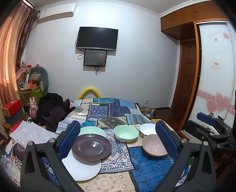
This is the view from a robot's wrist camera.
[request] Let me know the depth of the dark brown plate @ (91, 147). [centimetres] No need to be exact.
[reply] roughly 38 centimeters
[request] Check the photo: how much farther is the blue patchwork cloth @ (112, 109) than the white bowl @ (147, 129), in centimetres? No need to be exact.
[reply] roughly 33 centimeters
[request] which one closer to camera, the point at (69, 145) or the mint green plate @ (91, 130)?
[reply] the point at (69, 145)
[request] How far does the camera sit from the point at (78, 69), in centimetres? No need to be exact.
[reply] roughly 151 centimeters
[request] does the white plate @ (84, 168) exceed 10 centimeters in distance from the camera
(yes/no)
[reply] yes
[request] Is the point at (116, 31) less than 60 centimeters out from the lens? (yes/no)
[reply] no
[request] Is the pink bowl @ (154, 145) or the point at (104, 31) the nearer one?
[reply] the pink bowl @ (154, 145)
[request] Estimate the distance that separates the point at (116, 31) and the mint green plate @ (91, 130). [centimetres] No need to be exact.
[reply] roughly 165 centimeters
